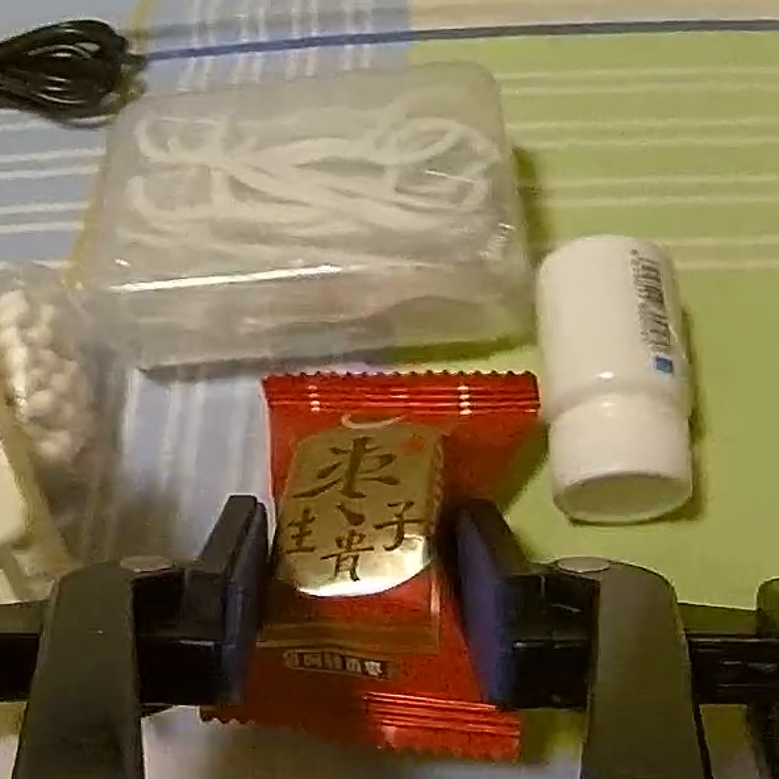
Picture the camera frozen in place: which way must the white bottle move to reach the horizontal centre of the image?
left
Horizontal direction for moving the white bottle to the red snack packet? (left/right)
left
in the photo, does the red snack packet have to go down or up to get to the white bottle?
up
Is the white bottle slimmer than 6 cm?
yes
